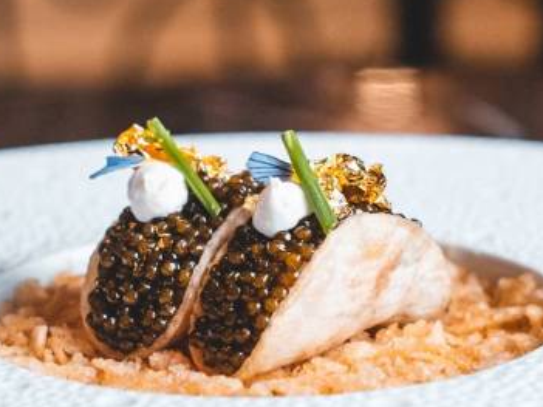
How broad is the caviar mound at pixel (x=153, y=271)? (in centimetres)
2.2 cm
If I drew a straight line from the caviar mound at pixel (x=153, y=271) to the green chive garnish at pixel (x=308, y=181), how long would it be? (in centimetres)
3.6 cm
How wide do my fingers need to spread to hold the green chive garnish at pixel (x=308, y=181)? (in centimetres)
0.3 cm
Find the depth of the caviar mound at pixel (x=153, y=271). (in centimetres)
38.9 cm
The green chive garnish at pixel (x=308, y=181), length end to end? (in centimetres)
2.1 cm
